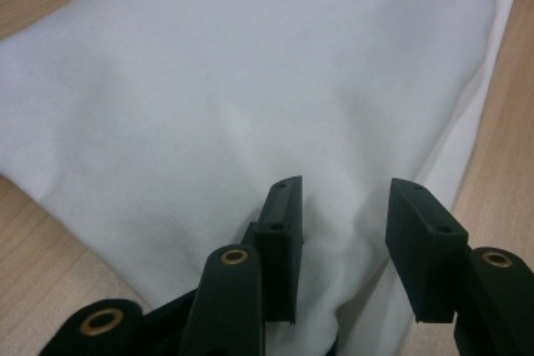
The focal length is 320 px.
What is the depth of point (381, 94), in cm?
13.8
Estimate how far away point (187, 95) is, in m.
0.120
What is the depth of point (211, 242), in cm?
9.3
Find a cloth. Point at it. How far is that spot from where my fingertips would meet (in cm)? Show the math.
Where the fingertips would meet: at (341, 199), depth ~ 11.4 cm
Cloth: at (223, 89), depth ~ 12.5 cm
Forward = object depth - fingertip depth = 12.5 - 11.4 = 1.1 cm
Right of the fingertips ~ -4.5 cm
Down from the fingertips ~ -4.2 cm
Total distance = sqrt(forward**2 + right**2 + down**2) = sqrt(1.1**2 + (-4.5)**2 + (-4.2)**2) = 6.3 cm
